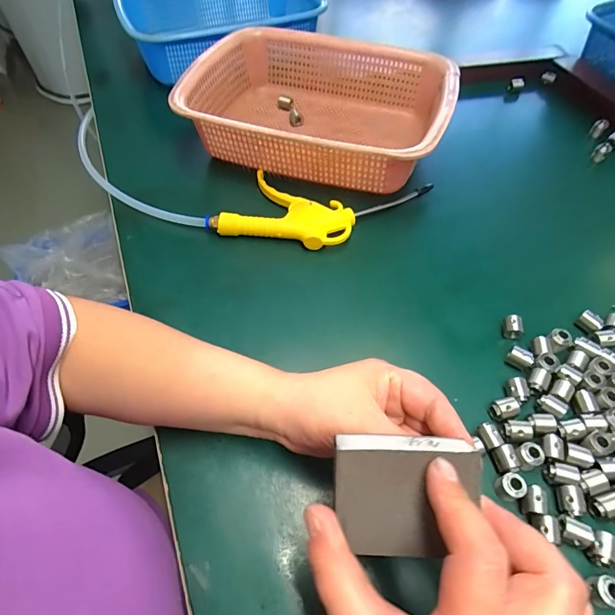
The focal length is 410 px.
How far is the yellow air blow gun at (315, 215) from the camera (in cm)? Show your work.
Opposite edges: (209, 225), (431, 185)
Real span ≈ 23.8 cm
Apparent span = √((431 − 209)² + (225 − 185)²) = 226 px
Distance = focal length × real span / apparent span = 410 × 23.8 / 226 = 43.2 cm
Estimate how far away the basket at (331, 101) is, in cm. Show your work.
Opposite edges: (174, 86), (444, 135)
Real span ≈ 32.5 cm
Apparent span = √((444 − 174)² + (135 − 86)²) = 274 px
Distance = focal length × real span / apparent span = 410 × 32.5 / 274 = 48.6 cm
